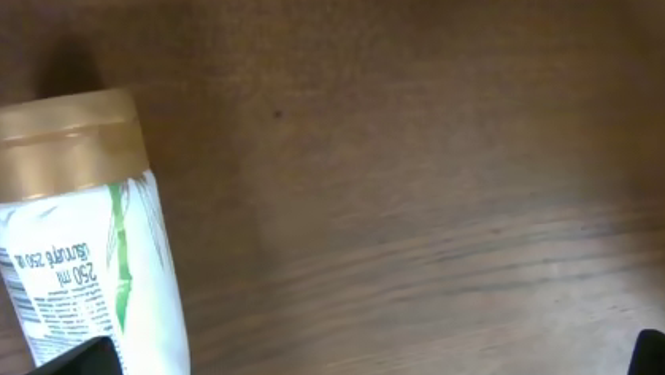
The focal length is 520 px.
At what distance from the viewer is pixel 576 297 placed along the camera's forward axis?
0.253m

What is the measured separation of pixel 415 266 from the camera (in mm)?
231

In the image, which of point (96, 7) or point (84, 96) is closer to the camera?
point (84, 96)

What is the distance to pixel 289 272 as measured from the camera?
219 millimetres

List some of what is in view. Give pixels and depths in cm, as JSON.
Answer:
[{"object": "tube", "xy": [84, 275], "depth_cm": 15.4}]

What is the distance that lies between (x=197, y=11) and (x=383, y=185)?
100 mm

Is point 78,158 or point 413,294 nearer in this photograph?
point 78,158

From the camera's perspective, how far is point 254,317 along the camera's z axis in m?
0.219

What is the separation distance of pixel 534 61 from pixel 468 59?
0.109ft

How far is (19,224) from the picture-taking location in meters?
0.151

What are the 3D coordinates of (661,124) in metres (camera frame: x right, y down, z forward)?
(0.169, -0.032, 0.249)

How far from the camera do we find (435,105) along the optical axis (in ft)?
0.726

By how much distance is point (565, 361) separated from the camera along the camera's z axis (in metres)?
0.258

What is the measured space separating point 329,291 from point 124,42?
126mm

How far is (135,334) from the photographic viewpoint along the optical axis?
0.162 m

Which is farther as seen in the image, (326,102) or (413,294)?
(413,294)

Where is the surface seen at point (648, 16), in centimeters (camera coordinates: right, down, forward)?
(15.5, -8.4, 23.8)

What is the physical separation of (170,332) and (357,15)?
0.450 feet
